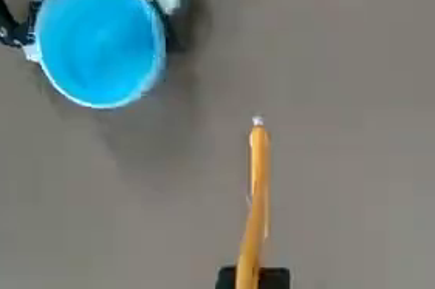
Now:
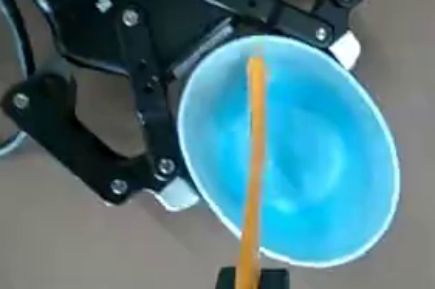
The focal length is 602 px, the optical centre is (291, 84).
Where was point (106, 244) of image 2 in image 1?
[1, 90]
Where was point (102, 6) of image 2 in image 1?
out of view
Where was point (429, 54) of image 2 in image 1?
[241, 37]
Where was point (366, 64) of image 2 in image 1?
[199, 30]
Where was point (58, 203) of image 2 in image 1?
out of view
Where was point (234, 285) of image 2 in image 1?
on the gripper
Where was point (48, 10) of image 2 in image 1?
out of view
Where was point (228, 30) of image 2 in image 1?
out of view
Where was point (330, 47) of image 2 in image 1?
out of view
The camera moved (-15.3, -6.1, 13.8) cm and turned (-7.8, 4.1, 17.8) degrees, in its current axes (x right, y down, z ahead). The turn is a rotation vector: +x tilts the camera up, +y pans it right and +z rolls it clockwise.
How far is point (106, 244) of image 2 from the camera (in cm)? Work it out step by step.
Match in image 1: (1, 90)
Lens distortion: small
With the camera's turn undone = (1, 90) rotated by (7.8, -4.1, -17.8) degrees = (-49, 106)
Parallax in x = -49 - 106 = -155 px
Pixels from centre = -49 - 291 = -340 px
Depth = (focal length * move right - pixels from centre * move ahead) / parallax = (602 * (-15.3) - (-340) * 13.8) / (-155) = (-9210.6 - (-4692)) / (-155) = -4518.6 / (-155) = 29.2 cm
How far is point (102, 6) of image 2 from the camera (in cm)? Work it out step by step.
Match in image 1: out of view, so can't triangulate
Depth by eye ~ 22.1 cm
